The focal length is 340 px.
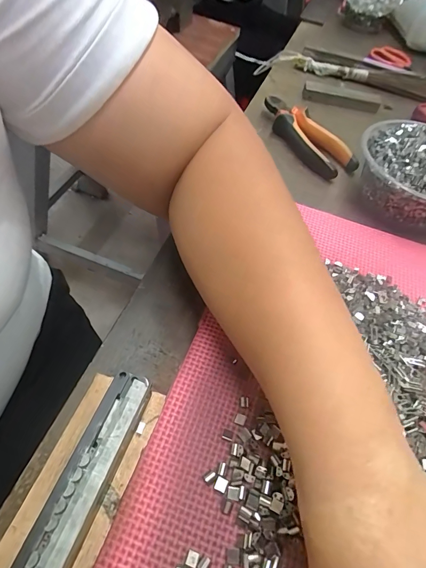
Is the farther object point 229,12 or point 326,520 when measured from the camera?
point 229,12

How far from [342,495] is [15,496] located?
0.172 meters

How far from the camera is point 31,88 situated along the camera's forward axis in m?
0.169

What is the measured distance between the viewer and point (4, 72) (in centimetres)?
16.5

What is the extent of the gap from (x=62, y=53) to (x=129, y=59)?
0.109 ft

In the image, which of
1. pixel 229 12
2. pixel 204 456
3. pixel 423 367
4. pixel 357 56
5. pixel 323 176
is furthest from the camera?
pixel 229 12

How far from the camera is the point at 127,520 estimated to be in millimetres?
179

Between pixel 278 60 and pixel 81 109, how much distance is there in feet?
1.653

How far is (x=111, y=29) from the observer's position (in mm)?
170

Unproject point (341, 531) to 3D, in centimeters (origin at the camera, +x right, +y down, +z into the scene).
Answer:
(4.6, 8.9, 12.3)

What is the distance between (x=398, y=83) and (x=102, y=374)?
23.53 inches

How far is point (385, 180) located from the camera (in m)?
0.318

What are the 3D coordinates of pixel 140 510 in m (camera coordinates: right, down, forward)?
(-0.038, 0.120, 0.182)

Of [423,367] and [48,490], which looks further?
[423,367]

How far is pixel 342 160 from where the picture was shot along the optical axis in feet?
1.337

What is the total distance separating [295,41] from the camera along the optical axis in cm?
64.0

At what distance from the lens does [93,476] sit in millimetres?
173

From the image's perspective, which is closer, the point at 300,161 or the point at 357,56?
the point at 300,161

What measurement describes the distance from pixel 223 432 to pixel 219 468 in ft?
0.065

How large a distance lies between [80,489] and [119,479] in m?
0.035

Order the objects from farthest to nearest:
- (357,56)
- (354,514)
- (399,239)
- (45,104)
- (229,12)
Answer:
(229,12), (357,56), (399,239), (45,104), (354,514)

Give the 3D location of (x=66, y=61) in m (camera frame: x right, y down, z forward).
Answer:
(-0.068, -0.104, 0.161)

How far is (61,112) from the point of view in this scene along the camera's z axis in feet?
0.590
